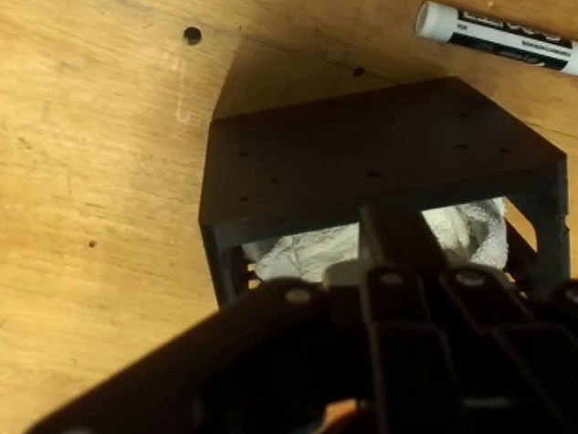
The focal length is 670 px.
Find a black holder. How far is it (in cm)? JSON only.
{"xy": [372, 144], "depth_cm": 28.4}
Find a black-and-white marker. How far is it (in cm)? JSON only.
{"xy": [525, 44], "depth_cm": 34.1}
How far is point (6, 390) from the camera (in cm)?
41.6
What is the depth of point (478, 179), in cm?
23.7
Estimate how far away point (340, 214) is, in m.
0.234
